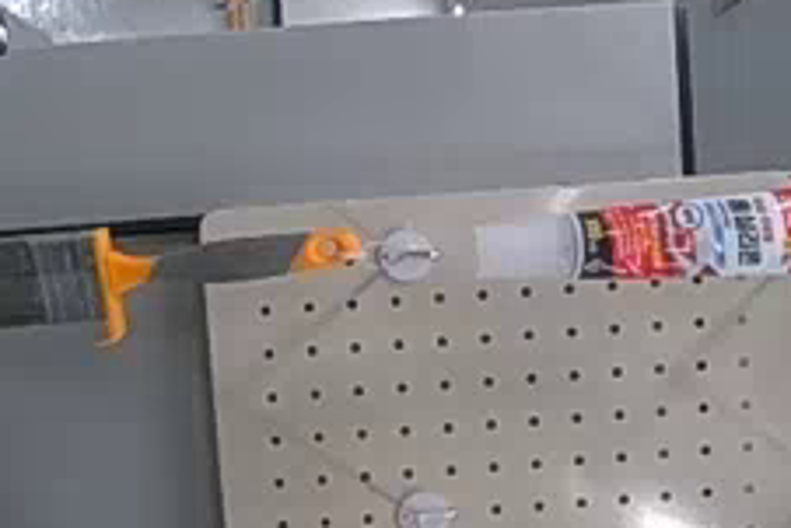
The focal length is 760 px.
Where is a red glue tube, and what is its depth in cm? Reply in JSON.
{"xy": [768, 232], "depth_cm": 40.4}
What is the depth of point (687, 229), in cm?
40.2
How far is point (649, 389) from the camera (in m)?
0.509
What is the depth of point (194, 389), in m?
0.537
